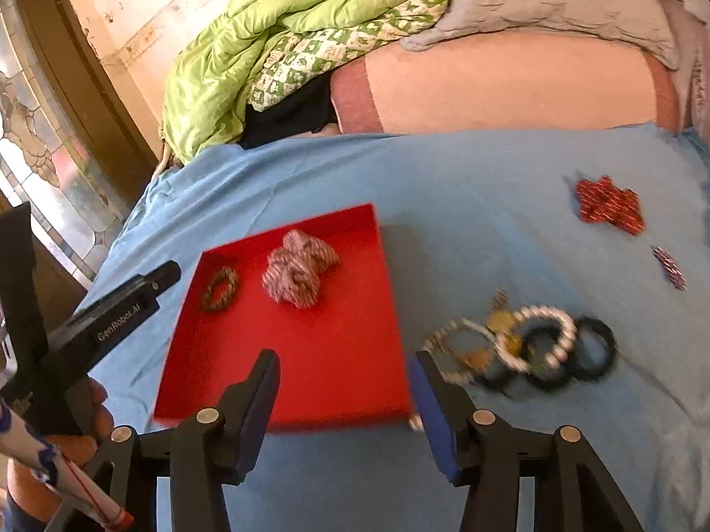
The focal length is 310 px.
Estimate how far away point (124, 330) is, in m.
0.134
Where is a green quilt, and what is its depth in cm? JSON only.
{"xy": [269, 49], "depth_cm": 55.6}
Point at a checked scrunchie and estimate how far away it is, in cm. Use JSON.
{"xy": [300, 273], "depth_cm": 30.7}
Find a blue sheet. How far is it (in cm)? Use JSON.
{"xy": [448, 173], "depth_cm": 40.3}
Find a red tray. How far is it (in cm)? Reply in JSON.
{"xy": [329, 372], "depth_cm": 25.9}
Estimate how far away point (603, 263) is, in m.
0.231
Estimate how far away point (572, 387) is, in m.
0.177
